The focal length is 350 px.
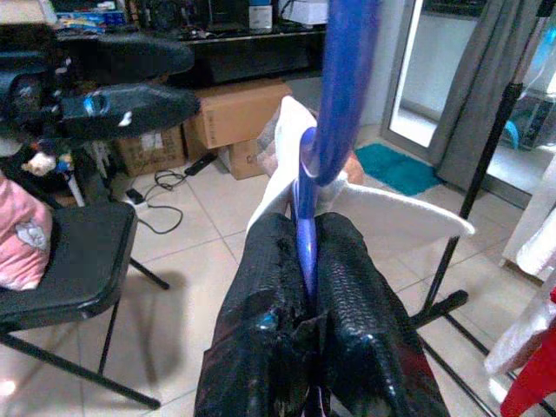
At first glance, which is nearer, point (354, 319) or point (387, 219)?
point (354, 319)

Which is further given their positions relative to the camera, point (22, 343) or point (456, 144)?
point (456, 144)

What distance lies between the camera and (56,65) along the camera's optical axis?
179 mm

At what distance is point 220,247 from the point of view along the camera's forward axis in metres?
1.246

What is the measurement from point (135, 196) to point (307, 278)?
149.0 centimetres

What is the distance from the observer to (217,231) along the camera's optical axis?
130.3 centimetres

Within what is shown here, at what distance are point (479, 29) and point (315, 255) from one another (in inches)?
58.84

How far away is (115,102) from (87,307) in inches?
25.94

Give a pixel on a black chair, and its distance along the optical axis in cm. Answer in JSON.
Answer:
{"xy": [62, 261], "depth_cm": 78.1}

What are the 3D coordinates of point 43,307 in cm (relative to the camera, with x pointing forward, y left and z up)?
(68.0, 46.7, -19.7)

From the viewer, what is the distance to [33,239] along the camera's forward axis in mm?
752

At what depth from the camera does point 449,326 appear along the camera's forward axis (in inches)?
38.97

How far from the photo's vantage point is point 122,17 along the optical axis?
4.369 ft

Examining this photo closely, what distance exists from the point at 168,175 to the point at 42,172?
531mm

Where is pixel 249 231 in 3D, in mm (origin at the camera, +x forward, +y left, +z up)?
(83, 7, -6)

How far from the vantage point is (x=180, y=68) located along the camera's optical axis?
0.705ft

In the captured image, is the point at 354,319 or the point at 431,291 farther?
the point at 431,291

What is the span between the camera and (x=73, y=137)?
6.70 inches
